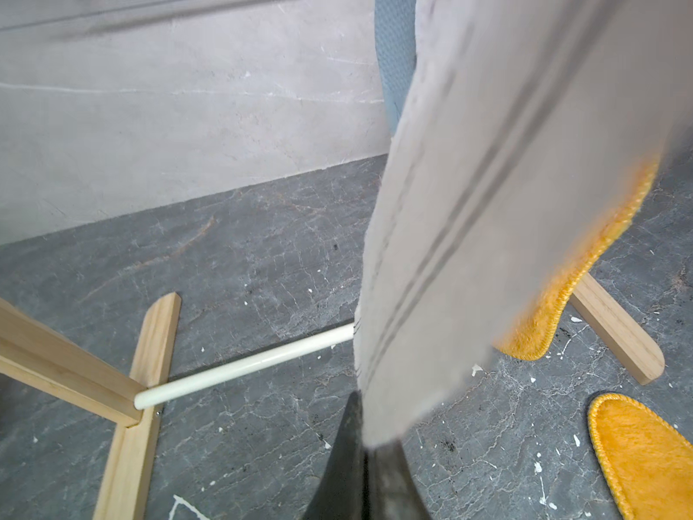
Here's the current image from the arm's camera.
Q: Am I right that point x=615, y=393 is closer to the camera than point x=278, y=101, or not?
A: yep
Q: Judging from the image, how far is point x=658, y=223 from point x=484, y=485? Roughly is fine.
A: 35 cm
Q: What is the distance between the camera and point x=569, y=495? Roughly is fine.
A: 19 cm
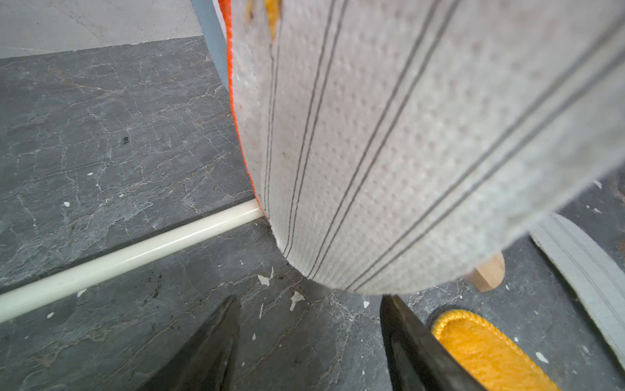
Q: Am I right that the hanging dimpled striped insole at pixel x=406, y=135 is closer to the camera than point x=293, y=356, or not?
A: yep
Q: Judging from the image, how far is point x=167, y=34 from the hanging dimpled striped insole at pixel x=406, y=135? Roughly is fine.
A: 40 cm
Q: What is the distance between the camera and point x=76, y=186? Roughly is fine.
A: 17 cm
